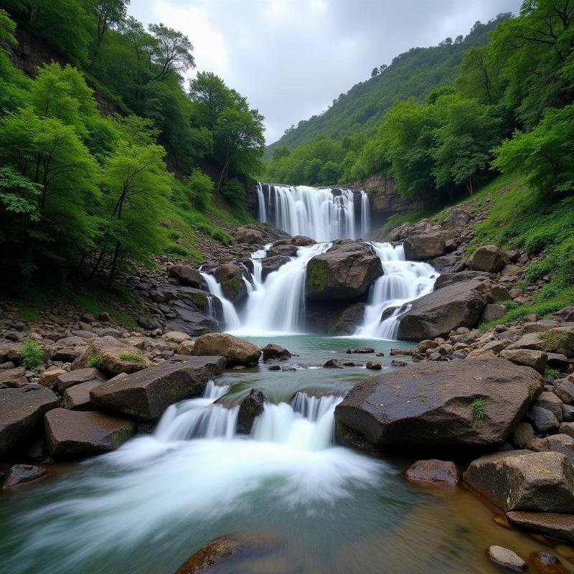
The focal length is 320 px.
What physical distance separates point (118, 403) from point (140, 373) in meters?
0.87

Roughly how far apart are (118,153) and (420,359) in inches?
510

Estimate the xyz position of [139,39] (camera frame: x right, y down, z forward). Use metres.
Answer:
(-16.32, -27.36, 35.00)

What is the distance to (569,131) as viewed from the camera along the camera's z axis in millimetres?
11938

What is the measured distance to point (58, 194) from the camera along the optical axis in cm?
1013

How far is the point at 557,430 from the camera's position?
4016 mm

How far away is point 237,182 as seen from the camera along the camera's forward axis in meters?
38.6

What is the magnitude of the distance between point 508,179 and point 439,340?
19303mm

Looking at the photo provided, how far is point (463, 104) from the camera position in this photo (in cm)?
2519

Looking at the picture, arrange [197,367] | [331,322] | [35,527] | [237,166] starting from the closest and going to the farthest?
[35,527] < [197,367] < [331,322] < [237,166]

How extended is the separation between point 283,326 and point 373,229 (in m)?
24.8

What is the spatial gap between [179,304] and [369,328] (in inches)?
378

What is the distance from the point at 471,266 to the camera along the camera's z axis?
14.7 meters

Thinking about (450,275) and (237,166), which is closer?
(450,275)

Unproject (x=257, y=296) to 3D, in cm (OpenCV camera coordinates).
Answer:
(-189, 61, 2003)

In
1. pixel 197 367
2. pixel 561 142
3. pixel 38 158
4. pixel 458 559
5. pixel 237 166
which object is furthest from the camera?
pixel 237 166

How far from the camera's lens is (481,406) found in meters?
4.07

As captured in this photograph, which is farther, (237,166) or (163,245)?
(237,166)

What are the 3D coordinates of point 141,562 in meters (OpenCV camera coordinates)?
(-1.40, 2.66, 3.05)

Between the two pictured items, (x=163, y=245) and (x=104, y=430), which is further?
(x=163, y=245)

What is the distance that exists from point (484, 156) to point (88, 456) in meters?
30.6

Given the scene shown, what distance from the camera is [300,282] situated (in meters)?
19.1

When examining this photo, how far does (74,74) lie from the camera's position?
15375 mm
